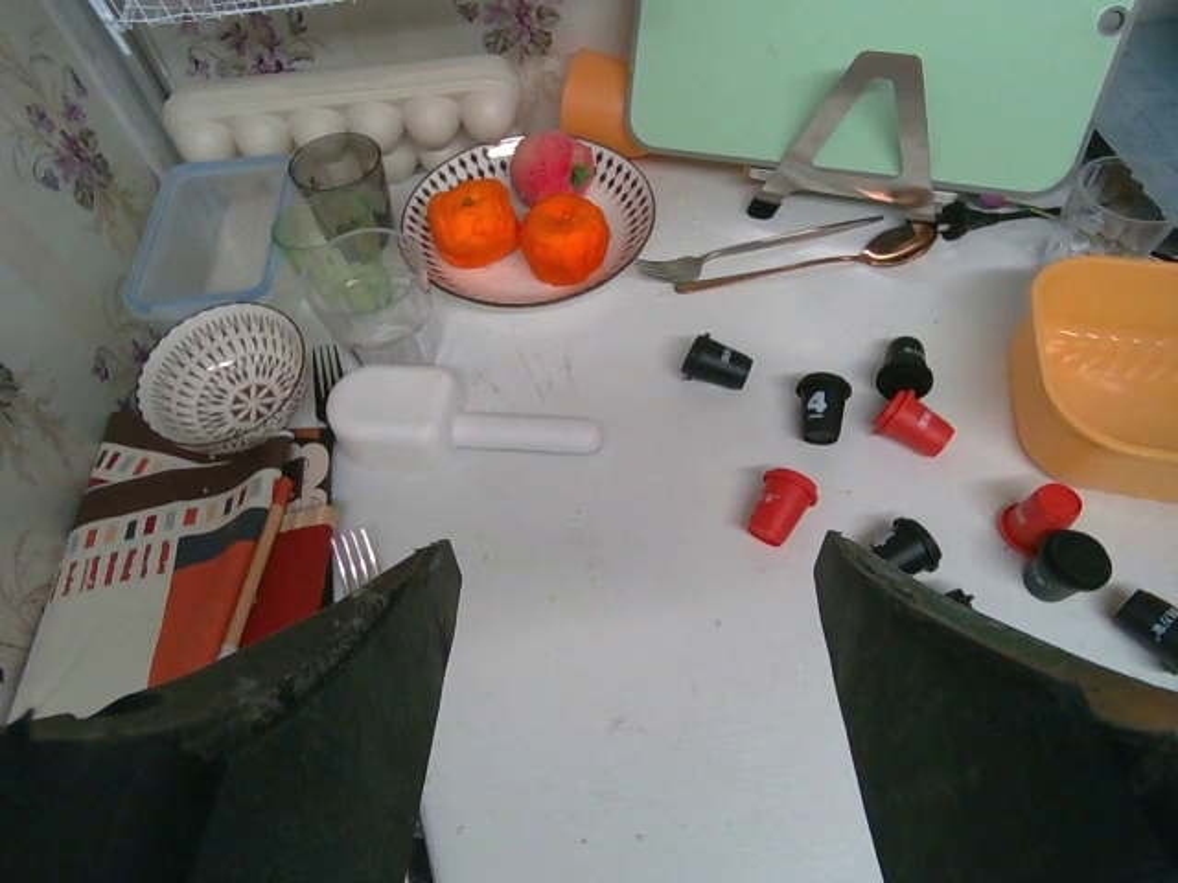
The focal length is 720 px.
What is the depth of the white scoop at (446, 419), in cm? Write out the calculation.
Real size: about 17.5 cm
Edges: (328, 419), (589, 419)
Size in the image = 589 - 328 = 261 px
Distance from the camera = focal length * real size / size in the image = 720 * 17.5 / 261 = 48.3 cm
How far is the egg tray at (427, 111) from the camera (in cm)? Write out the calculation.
Real size: about 28.6 cm
Edges: (175, 143), (518, 110)
Size in the image = sqrt((518 - 175)^2 + (143 - 110)^2) = 345 px
Distance from the camera = focal length * real size / size in the image = 720 * 28.6 / 345 = 59.7 cm
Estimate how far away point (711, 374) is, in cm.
50.9
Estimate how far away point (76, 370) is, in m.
0.513
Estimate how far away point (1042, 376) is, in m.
0.432
